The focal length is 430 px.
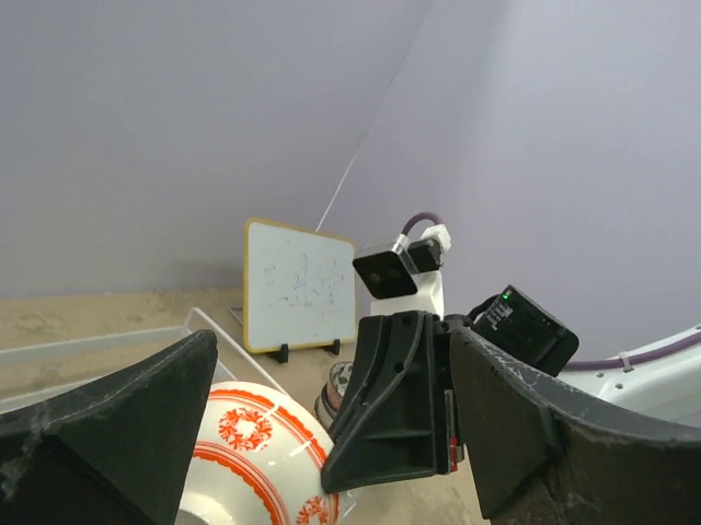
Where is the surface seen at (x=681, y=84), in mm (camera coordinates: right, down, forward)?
(512, -285, 662)

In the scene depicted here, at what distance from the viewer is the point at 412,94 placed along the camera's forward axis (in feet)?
2.964

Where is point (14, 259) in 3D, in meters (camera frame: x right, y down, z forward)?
(-0.422, -0.008, 0.521)

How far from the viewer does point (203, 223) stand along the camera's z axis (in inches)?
28.73

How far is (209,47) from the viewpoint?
576 mm

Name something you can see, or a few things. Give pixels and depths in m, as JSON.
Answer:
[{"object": "bowl", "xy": [257, 459], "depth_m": 0.201}]

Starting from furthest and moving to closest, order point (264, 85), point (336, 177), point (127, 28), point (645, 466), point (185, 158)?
1. point (336, 177)
2. point (264, 85)
3. point (185, 158)
4. point (127, 28)
5. point (645, 466)

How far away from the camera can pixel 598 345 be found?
71.3 cm

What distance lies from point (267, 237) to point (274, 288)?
8.3cm

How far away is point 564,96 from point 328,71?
1.397 ft

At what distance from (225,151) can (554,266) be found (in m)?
0.598

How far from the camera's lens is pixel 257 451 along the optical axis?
0.666 ft

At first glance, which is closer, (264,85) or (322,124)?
(264,85)

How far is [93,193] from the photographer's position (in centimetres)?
55.5

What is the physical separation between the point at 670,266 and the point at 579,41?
1.365ft

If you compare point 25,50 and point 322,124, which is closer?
point 25,50

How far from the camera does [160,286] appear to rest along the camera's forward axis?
0.728 m

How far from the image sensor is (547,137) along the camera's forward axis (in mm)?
764
